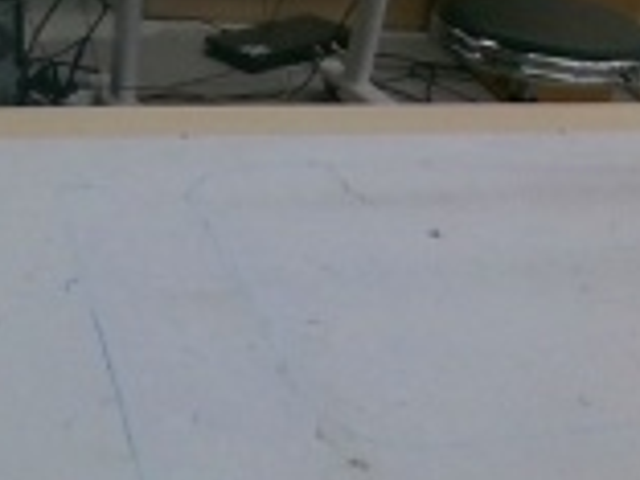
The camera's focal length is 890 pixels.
[request] Measure how far point <264, 363> and point <170, 473> are from each other. Use centimeters. Format: JSON
[reply] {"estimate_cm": 6.0}
[request] Depth of point <170, 473> from the viewer, in centimeters? Format: JSON
[reply] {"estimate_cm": 23.5}
[request] What's the depth of point <235, 227> in this frame, in centimeters? Format: JSON
[reply] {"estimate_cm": 35.9}
[request] How far is point <605, 404> located from point <235, 227>, in centimeters? Format: JSON
[reply] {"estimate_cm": 14.9}
[request] Tell me: point <285, 55> or point <605, 404>, which is nearer the camera? Format: JSON
[reply] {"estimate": "point <605, 404>"}
[request] Let me know whether point <441, 248> is farther from the camera than 17 cm. Format: JSON
[reply] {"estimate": true}
[request] Estimate how far from the lens point <264, 363> is. Use centimeters. Format: JSON
[reply] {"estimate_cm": 28.6}
